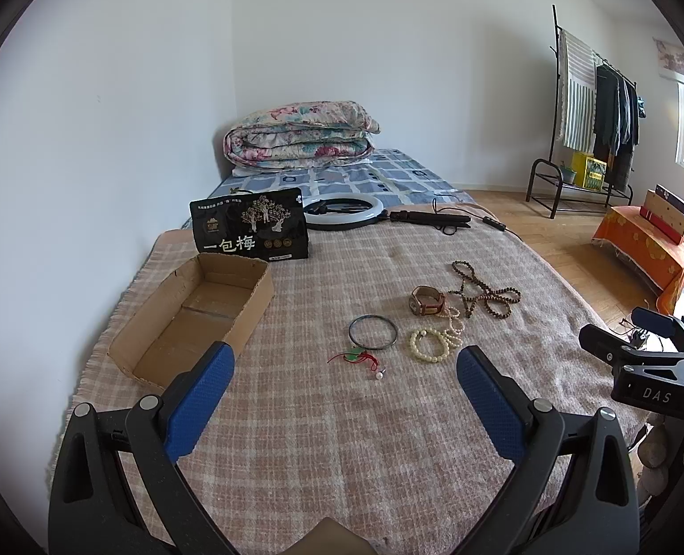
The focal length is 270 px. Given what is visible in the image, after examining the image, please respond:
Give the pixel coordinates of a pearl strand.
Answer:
(452, 321)

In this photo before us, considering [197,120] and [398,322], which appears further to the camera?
[197,120]

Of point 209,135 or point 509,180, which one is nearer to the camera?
point 209,135

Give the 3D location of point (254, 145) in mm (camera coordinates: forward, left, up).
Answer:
(1117, 406, 607)

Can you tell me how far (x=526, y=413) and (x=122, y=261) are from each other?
0.70 meters

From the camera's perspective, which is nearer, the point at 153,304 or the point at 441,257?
the point at 153,304

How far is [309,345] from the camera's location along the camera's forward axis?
0.37 meters

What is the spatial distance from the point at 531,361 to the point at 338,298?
0.33 m

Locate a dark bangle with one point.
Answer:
[372,332]

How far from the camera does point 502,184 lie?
6.176 ft

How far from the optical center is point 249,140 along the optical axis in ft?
3.58

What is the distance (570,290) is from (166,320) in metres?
0.77

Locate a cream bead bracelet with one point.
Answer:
(427, 344)

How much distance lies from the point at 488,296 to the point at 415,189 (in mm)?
652

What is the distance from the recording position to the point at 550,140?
162.6 centimetres

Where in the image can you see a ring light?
[344, 212]

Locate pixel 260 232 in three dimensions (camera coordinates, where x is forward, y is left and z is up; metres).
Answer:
(0.522, 0.161, 0.088)

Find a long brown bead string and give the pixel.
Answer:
[483, 290]

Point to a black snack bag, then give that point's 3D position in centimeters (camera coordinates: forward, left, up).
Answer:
(251, 226), at (51.5, 17.9, 10.1)

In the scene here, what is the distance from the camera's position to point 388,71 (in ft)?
4.43

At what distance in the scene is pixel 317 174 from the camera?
1.13m

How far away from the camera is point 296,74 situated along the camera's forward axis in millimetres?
1310

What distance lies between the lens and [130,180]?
0.49 meters
